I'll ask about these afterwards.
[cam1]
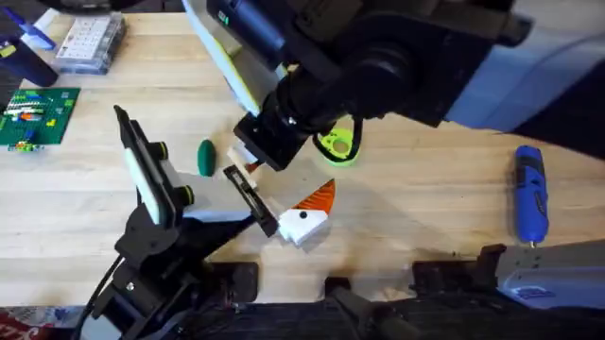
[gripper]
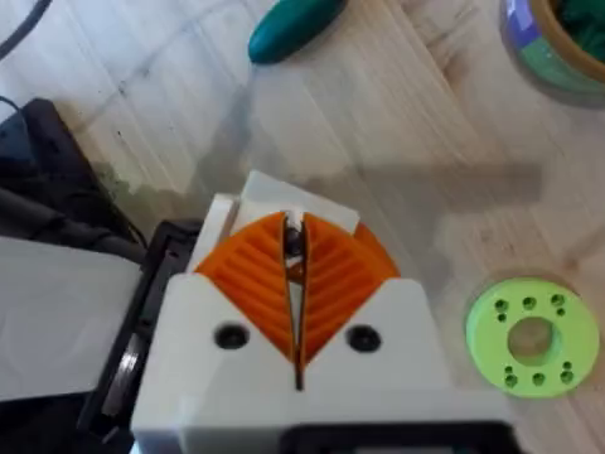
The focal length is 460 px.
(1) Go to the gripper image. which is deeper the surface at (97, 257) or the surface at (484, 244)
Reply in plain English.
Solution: Looks like the surface at (484, 244).
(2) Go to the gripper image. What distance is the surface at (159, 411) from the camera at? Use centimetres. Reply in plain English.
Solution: Its depth is about 9.7 centimeters.
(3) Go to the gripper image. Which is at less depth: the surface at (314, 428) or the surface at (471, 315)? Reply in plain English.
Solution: The surface at (314, 428) is closer.
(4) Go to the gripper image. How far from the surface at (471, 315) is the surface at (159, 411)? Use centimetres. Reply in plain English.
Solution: They're about 31.2 centimeters apart.
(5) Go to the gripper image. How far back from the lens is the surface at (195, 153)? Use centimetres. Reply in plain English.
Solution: 38.5 centimeters or so.
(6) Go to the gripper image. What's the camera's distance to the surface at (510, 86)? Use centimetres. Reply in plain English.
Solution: Approximately 34.6 centimeters.
